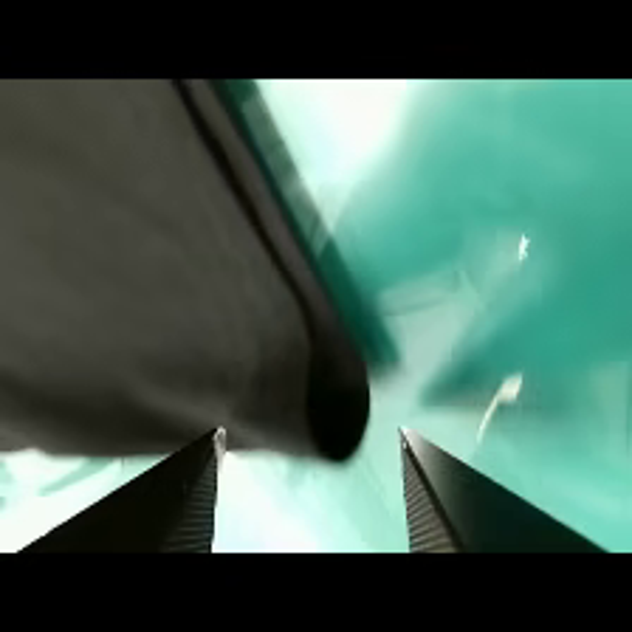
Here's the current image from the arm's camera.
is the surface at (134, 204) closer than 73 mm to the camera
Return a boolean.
False
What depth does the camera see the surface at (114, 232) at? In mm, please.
I'd estimate 165 mm.
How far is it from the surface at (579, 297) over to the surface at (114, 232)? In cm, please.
Somewhere around 11.0 cm.
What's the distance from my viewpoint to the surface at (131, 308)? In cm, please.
I'd estimate 18.1 cm.
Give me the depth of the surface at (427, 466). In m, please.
Approximately 0.148 m.
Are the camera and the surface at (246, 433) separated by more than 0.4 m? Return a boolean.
False
